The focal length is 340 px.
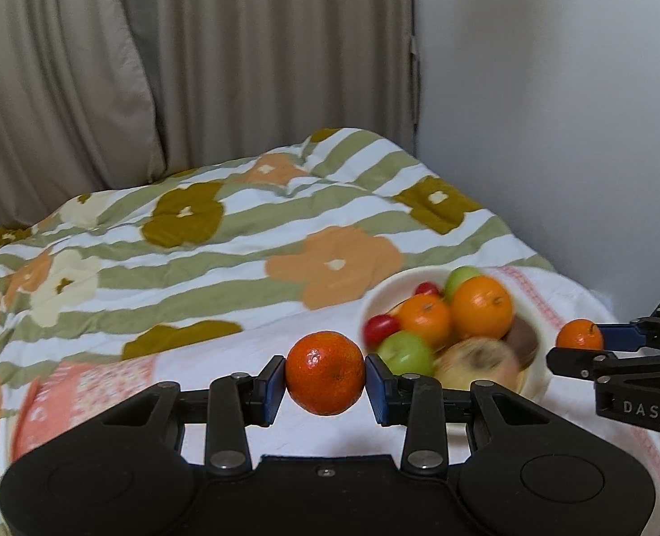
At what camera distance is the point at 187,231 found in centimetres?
83.0

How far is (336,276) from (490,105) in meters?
0.80

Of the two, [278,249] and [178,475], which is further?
[278,249]

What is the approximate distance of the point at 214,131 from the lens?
1.16 m

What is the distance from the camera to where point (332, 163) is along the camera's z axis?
3.537 ft

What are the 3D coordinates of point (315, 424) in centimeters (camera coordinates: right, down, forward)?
(-1.2, 13.6, 26.8)

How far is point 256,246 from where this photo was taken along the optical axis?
773 mm

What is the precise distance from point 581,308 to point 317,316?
1.112 feet

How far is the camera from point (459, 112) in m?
1.08

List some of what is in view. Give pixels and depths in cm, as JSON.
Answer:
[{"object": "towel", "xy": [224, 362], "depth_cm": 32.3}]

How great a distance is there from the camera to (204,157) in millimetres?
1197

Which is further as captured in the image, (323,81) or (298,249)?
(323,81)

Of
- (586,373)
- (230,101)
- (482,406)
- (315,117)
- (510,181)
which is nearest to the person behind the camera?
(482,406)

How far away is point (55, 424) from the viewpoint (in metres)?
0.24

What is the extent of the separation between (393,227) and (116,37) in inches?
40.46

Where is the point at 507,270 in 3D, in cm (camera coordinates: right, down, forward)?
(24.4, 0.0, 41.7)

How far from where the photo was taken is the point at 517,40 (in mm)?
703

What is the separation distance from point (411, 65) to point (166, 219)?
3.601ft
